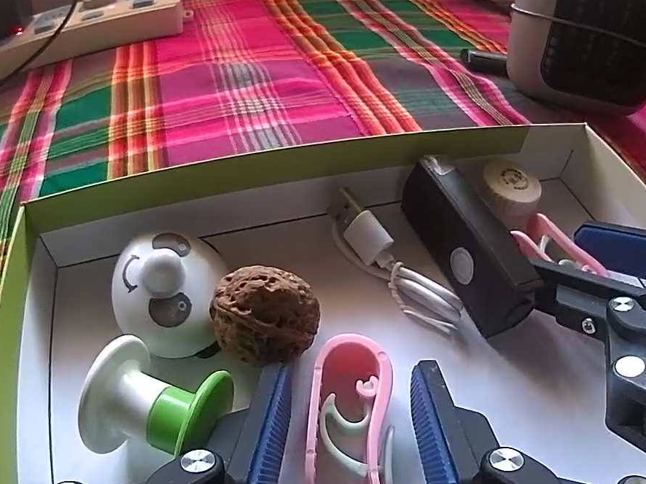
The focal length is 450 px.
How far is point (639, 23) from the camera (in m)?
0.207
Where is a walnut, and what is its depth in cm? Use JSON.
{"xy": [265, 314], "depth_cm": 11.7}
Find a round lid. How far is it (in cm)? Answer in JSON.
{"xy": [512, 186], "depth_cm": 17.1}
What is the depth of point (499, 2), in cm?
39.5
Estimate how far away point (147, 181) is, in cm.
13.7
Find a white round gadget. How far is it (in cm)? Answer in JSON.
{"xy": [162, 290], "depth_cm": 12.3}
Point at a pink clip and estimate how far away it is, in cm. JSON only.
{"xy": [349, 420], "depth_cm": 11.5}
